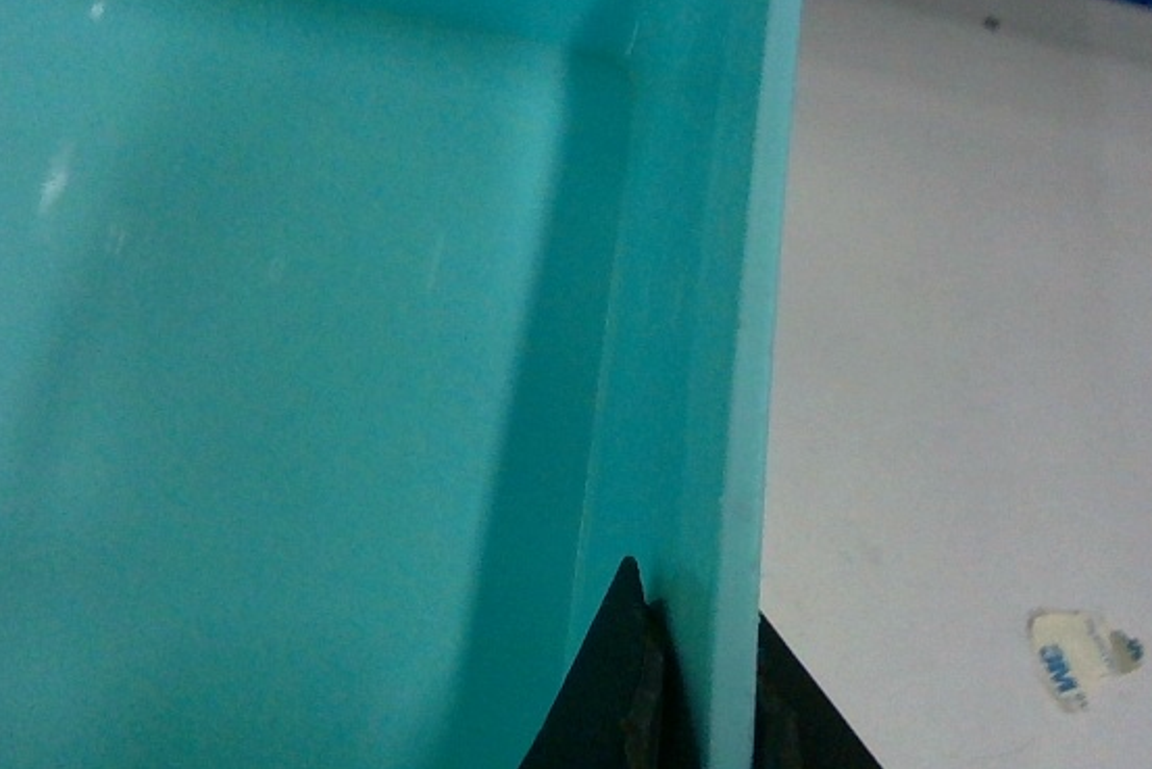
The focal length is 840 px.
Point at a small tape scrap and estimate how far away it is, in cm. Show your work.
Position in the image: (1082, 655)
Opposite edges: (1051, 610), (1103, 678)
Size in the image = √((1103 − 1051)² + (678 − 610)²) = 86 px
True size ≈ 2.3 cm
Distance = focal length × true size ÷ size in the image = 840 × 2.3 ÷ 86 = 22.5 cm
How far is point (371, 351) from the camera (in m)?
0.180
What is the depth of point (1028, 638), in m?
0.237
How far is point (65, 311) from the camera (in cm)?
17.7
